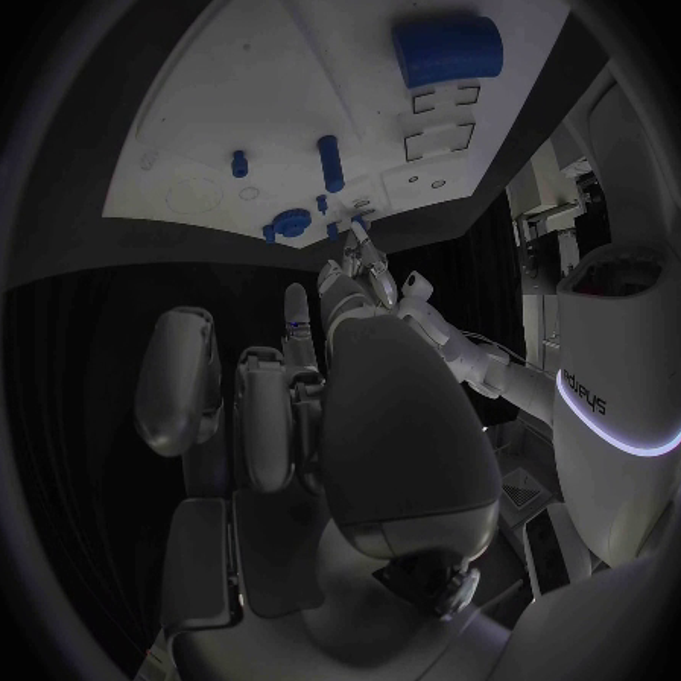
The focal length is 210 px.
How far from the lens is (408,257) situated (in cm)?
114.9

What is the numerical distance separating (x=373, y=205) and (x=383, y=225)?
0.149 meters

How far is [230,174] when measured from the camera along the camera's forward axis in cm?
16.0

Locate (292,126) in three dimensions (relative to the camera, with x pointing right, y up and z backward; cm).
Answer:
(-3.5, 12.9, -12.0)

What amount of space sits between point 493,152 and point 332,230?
287 millimetres

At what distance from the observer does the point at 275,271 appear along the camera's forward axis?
0.577 m

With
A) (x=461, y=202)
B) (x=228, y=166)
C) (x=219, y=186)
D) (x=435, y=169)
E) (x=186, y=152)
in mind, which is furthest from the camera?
(x=461, y=202)

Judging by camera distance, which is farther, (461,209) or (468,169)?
(461,209)

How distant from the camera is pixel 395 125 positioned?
15.1 centimetres

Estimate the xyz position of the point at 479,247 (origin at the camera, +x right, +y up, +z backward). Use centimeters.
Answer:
(95.2, 51.5, -116.5)

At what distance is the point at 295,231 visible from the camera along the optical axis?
1.016 feet

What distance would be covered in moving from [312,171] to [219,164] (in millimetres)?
91

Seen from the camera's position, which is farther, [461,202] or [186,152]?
[461,202]

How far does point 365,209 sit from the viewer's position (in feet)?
1.036

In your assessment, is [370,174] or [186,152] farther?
[370,174]

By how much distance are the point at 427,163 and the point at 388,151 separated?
2.36 inches

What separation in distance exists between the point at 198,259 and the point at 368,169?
33.3 centimetres

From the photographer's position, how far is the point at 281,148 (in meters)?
0.138

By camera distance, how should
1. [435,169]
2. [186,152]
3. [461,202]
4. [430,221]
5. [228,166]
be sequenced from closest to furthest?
1. [186,152]
2. [228,166]
3. [435,169]
4. [461,202]
5. [430,221]

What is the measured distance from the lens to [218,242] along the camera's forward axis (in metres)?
0.299

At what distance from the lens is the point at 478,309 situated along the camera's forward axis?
3.936 feet

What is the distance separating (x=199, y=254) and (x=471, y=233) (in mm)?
1513

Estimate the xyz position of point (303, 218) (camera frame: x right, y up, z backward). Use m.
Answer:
(-0.056, 0.150, -0.289)
